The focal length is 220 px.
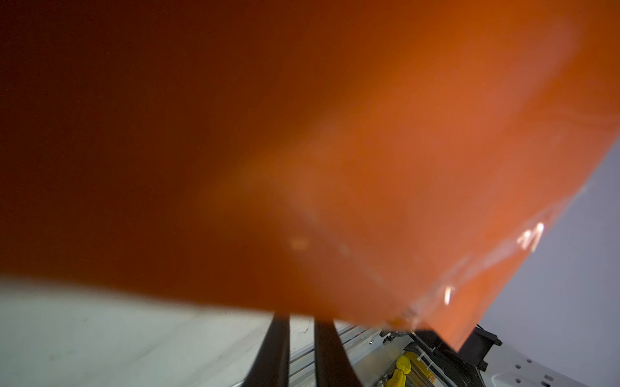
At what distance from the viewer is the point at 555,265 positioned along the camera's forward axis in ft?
1.660

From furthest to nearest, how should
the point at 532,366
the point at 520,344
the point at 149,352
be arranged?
the point at 520,344 > the point at 532,366 > the point at 149,352

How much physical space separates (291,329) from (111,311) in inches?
5.71

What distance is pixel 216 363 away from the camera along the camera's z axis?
0.152 m

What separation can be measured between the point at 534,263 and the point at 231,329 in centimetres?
72.5

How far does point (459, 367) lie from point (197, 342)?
405 mm

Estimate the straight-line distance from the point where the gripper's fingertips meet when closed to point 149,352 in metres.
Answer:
0.087

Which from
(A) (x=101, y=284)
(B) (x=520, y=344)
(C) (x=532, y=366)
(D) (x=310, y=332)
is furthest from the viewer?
(B) (x=520, y=344)

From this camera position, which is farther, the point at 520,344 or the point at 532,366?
the point at 520,344

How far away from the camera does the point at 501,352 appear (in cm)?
32.7

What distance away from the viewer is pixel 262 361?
6.4cm

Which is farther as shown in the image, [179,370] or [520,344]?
[520,344]

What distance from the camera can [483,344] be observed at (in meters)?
0.345

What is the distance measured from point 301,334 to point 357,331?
14.9cm

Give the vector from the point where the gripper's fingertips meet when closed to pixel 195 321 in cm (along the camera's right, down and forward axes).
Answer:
(-6.1, 1.8, 2.9)

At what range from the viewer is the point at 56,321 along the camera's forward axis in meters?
0.082

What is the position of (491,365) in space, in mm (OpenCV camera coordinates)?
(274, 241, 320)

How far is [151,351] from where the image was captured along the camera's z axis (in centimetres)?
11.4

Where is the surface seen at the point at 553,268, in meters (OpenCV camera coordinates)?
(0.581, 0.171, 0.508)

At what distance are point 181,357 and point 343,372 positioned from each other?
11.9cm

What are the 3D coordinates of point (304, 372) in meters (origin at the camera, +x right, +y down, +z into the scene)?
(-0.001, 0.209, 0.267)

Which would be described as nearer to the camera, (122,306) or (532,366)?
(122,306)

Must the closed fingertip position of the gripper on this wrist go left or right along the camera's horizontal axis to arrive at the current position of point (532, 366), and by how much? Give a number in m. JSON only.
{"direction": "right", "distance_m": 0.314}

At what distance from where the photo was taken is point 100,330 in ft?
0.306

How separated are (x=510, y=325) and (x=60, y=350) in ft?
2.764

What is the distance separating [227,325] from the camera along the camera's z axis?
0.461 feet
